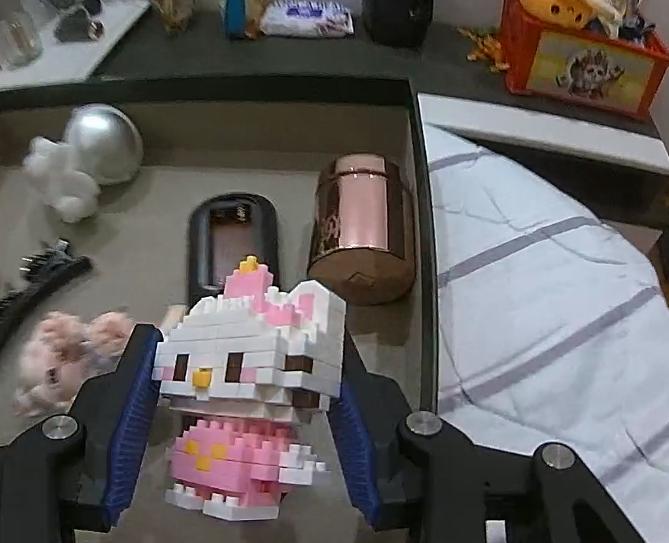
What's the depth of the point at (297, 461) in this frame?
88 mm
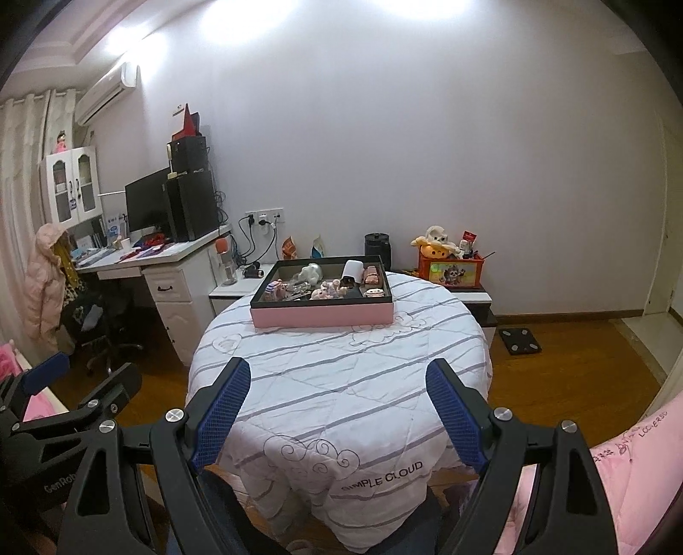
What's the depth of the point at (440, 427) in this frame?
290 mm
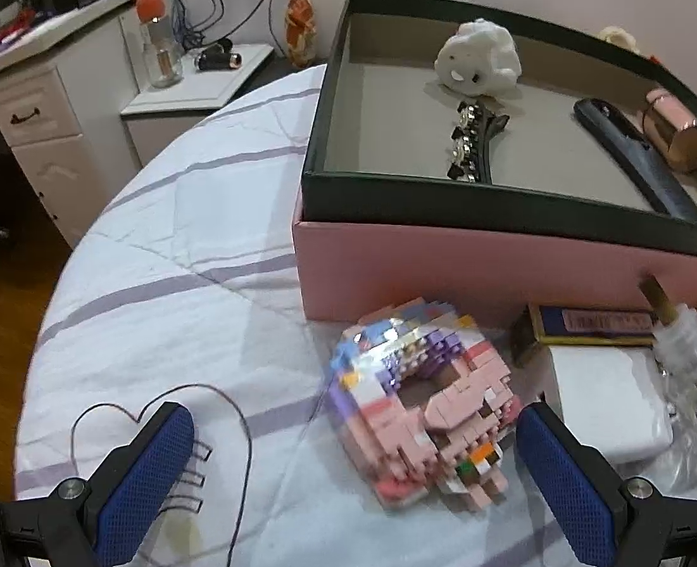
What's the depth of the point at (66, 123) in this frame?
640 mm
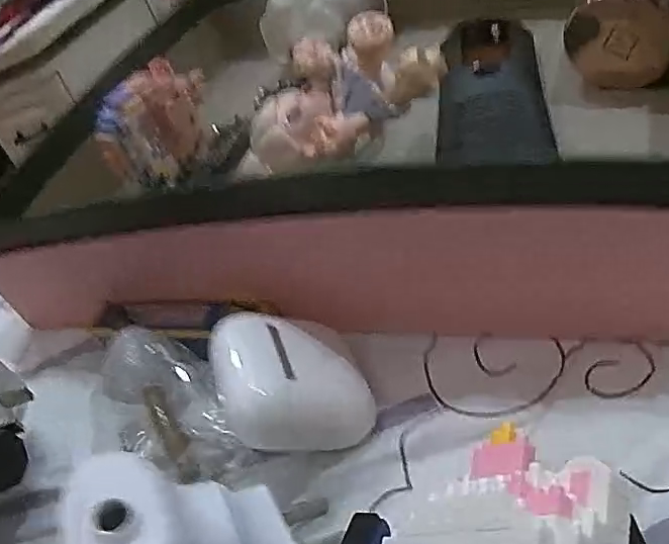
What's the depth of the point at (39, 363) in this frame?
250 mm
